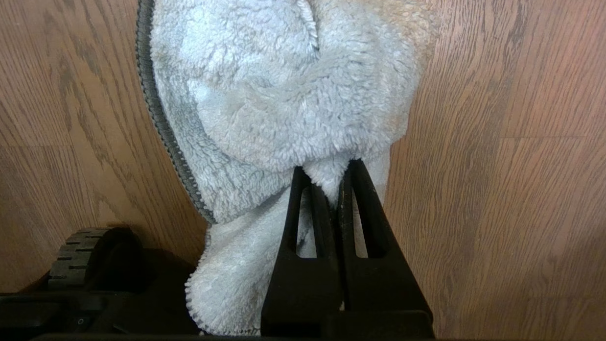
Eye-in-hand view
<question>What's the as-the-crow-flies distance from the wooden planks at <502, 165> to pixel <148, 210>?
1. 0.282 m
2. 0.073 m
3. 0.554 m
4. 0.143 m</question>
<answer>3.</answer>
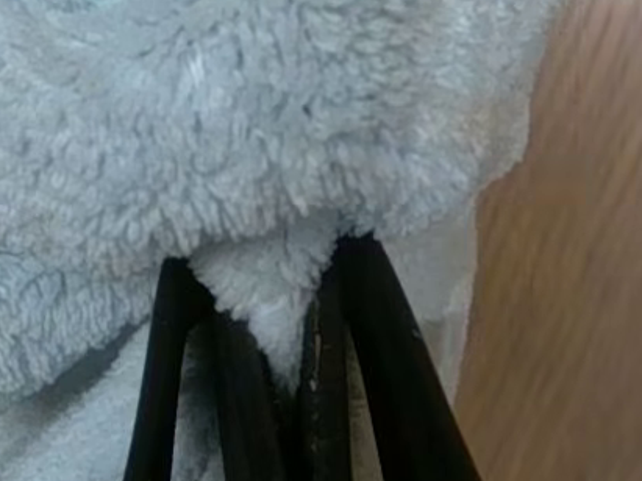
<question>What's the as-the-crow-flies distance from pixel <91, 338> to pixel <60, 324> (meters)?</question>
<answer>0.004 m.</answer>
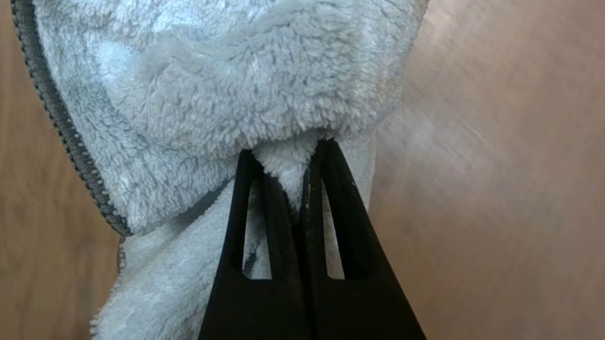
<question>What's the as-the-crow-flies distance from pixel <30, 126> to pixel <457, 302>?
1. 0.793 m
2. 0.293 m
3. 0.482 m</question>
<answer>2.</answer>
